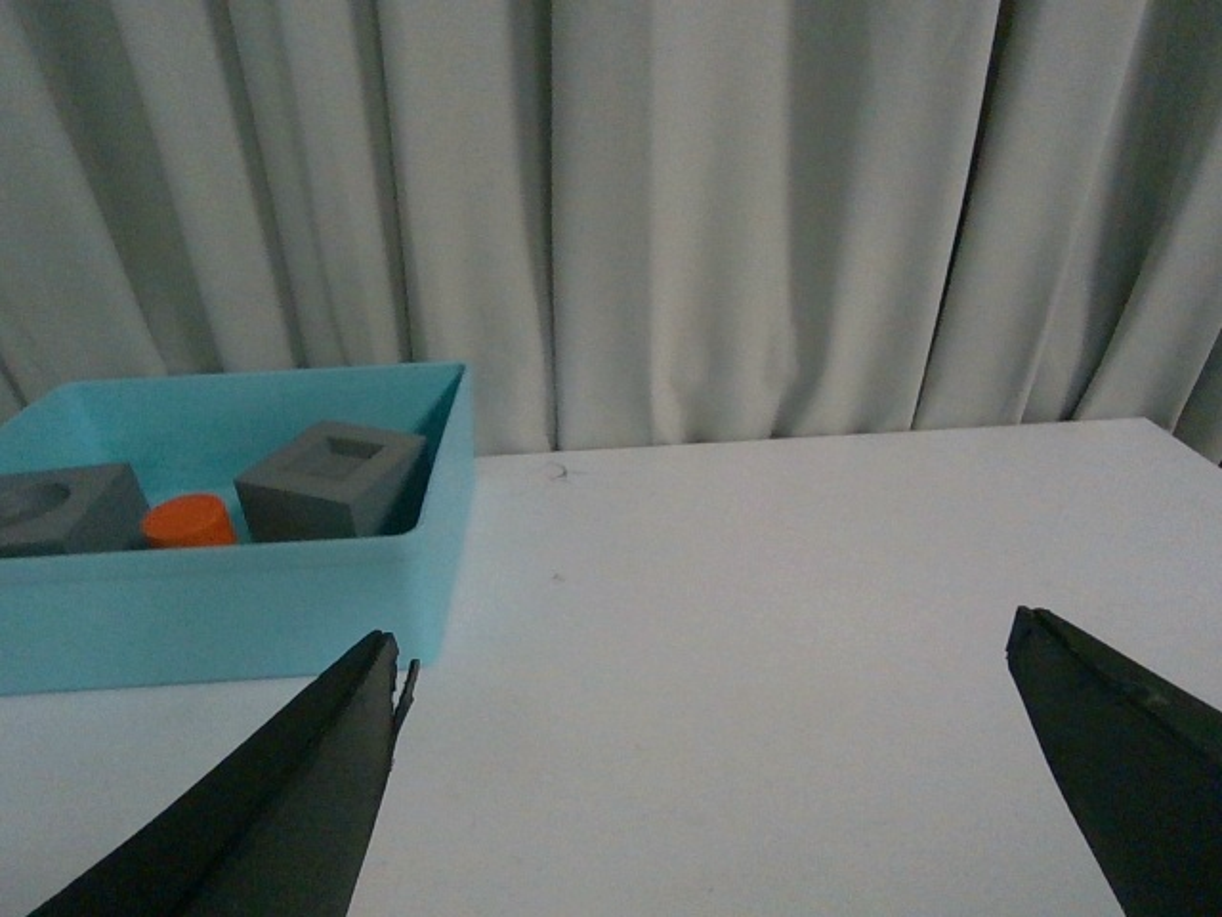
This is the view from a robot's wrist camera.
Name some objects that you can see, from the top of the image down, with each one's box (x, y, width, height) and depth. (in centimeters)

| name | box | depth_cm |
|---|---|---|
| gray curtain | [0, 0, 1222, 460] | 55.9 |
| dark gray block | [235, 422, 193, 119] | 49.7 |
| dark gray block | [0, 462, 149, 96] | 48.0 |
| orange cylinder | [141, 493, 96, 55] | 46.6 |

